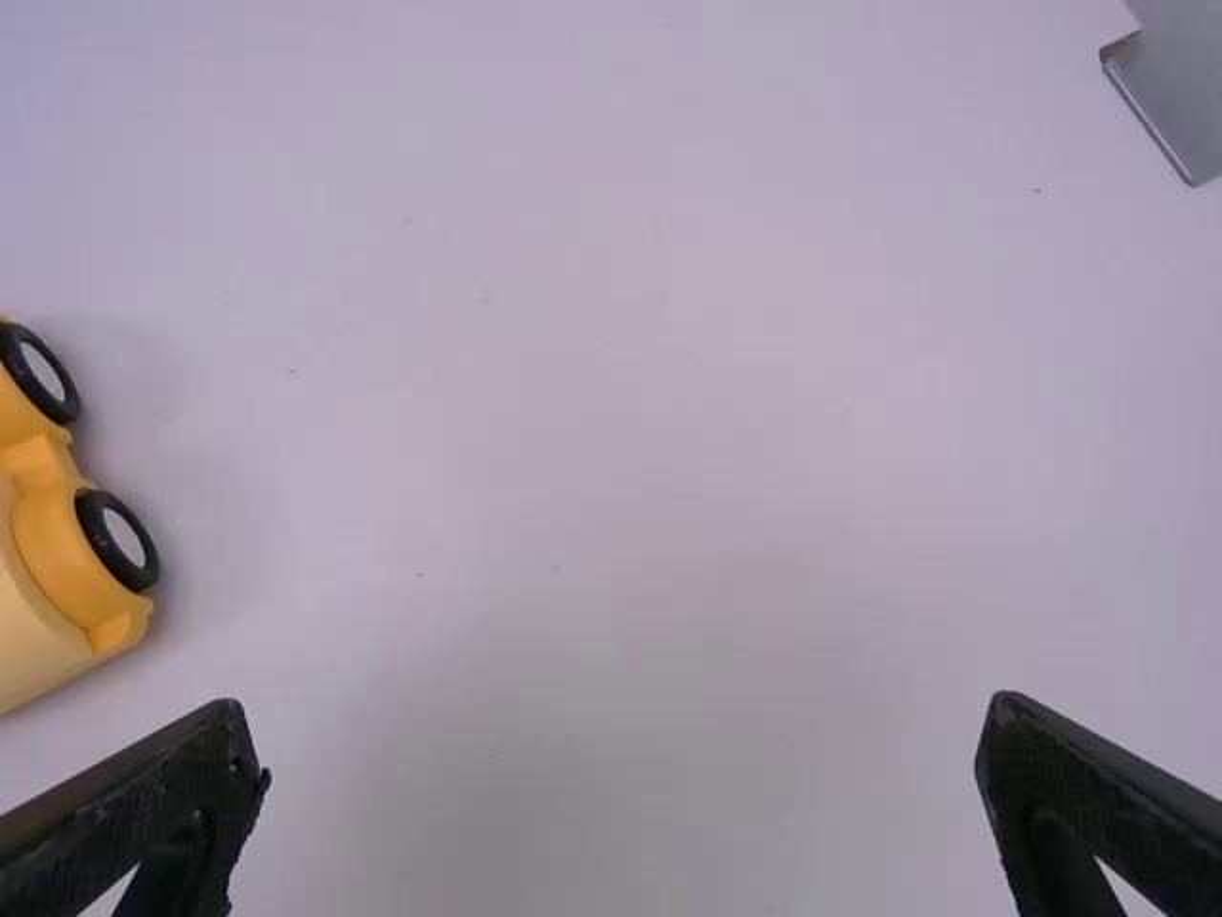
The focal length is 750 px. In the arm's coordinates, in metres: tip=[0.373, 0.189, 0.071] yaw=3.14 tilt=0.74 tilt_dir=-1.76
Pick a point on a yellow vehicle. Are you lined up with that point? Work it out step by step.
Yellow vehicle: at (79, 554)
Going straight down, the gripper lands at: (552, 707)
Offset right in the image ≈ -0.104 m
Offset up in the image ≈ 0.033 m
Image right, in the arm's axes = (cos(yaw), sin(yaw)) = (cos(3.14), sin(3.14)) = (-1.000, 0.002)
Image up, in the arm's axes = (-sin(yaw), cos(yaw)) = (-0.002, -1.000)
Move = offset right · image right + offset up · image up = -0.104 · (-1.000, 0.002) + 0.033 · (-0.002, -1.000) = (0.104, -0.033) m
New position = tip + move = (0.373, 0.189) + (0.104, -0.033) = (0.477, 0.156) m
Distance to move = √(0.104² + (-0.033)²) = 0.109 m
Lined up (within 0.02 m)? 0.109 ≥ 0.02, so no
